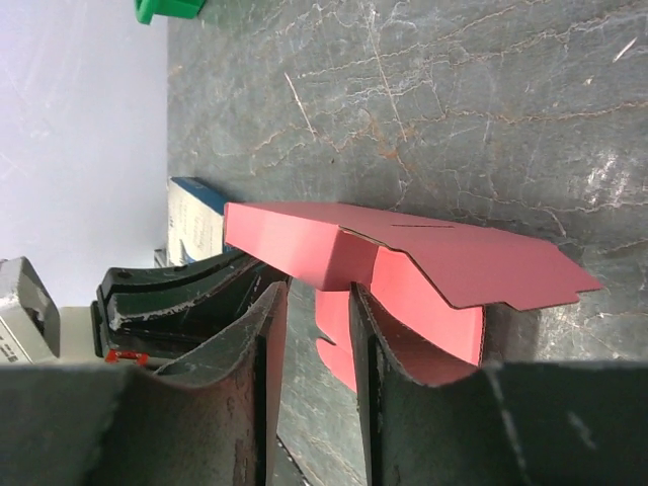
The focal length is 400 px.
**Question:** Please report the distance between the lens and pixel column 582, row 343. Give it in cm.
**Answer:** 15.6 cm

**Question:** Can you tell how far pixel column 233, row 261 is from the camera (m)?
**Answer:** 0.248 m

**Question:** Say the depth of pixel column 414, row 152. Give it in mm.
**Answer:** 216 mm

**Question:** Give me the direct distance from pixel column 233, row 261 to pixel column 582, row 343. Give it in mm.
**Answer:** 186 mm

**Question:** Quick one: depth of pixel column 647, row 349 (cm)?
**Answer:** 13.9 cm

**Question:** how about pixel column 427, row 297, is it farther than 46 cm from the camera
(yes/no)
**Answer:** no

